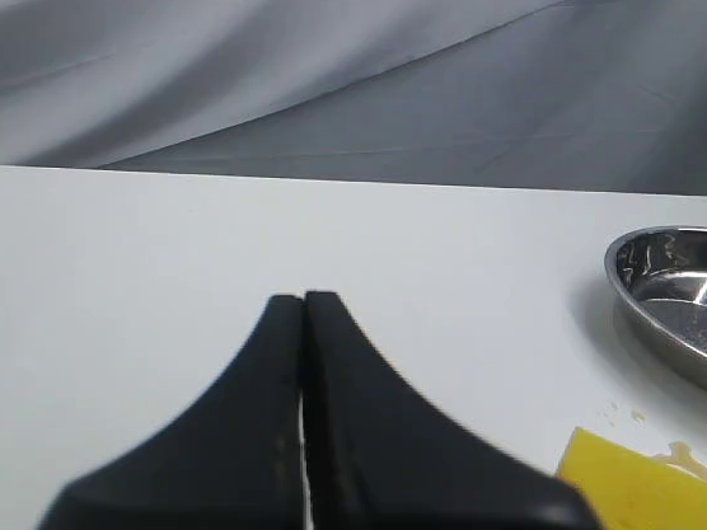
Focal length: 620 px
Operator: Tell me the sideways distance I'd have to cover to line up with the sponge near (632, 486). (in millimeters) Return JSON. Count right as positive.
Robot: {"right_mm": 140}
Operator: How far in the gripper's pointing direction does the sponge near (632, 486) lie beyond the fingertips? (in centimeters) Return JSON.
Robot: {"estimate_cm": 10.7}
